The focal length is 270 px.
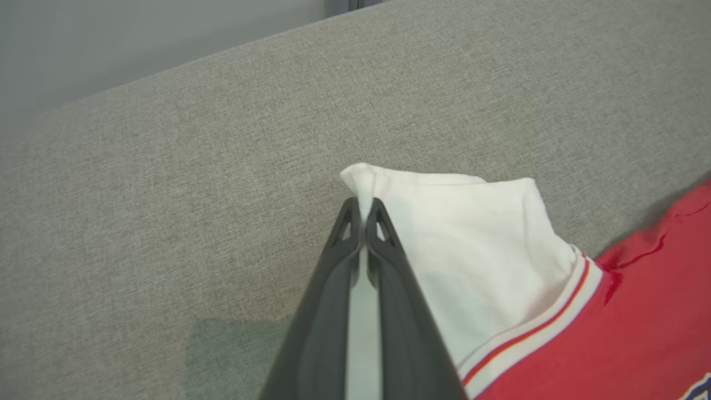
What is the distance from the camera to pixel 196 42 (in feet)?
1.415

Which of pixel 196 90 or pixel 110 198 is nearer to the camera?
pixel 110 198

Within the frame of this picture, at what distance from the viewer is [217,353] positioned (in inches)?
5.02

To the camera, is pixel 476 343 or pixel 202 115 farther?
pixel 202 115

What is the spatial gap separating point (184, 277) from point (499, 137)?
0.191 metres

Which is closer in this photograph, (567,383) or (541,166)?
(567,383)

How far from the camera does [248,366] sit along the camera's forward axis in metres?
0.127

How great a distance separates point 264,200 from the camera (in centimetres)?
14.6

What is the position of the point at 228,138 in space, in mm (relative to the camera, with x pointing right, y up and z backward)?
(-75, 30, -157)

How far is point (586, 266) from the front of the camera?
0.427ft

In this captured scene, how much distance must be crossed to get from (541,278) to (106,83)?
0.628 m

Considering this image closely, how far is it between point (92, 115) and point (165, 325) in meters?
0.141

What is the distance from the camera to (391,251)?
77 mm

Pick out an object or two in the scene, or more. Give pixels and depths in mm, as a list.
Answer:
- white sleeve (471,233): 132 mm

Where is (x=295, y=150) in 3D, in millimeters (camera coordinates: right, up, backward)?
(-35, 23, -155)

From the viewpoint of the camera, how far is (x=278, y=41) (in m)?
0.183

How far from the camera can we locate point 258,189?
148mm

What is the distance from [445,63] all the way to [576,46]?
9.9cm
